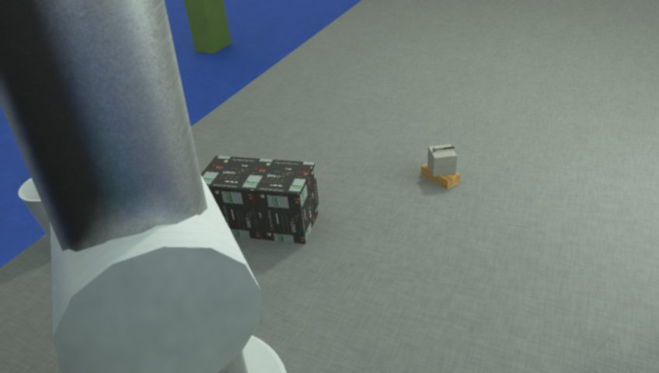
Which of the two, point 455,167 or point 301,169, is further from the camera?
point 455,167

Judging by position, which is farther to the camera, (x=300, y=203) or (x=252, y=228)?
(x=252, y=228)

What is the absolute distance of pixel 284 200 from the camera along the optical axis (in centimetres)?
56.6

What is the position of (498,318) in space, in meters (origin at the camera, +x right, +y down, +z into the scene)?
(0.159, 0.124, 0.489)

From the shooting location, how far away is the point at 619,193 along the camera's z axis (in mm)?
632

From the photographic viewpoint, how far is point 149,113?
0.787 ft

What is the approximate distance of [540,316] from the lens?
48.7cm

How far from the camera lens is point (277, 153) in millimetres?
773

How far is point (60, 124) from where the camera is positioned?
224 millimetres

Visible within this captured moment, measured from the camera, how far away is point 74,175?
0.239 meters

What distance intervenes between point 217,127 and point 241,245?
31.5 cm

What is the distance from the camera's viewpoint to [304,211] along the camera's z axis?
1.912 ft

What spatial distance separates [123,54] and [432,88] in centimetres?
75.9

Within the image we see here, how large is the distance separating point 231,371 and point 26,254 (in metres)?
0.395

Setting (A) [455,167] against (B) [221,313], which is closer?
(B) [221,313]

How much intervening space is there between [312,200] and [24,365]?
32.9 centimetres

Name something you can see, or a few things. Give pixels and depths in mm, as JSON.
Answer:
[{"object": "cube", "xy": [441, 161], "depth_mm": 654}, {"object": "box", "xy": [265, 196], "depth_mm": 571}]

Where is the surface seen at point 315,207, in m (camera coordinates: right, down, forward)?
(-0.017, 0.026, 0.630)
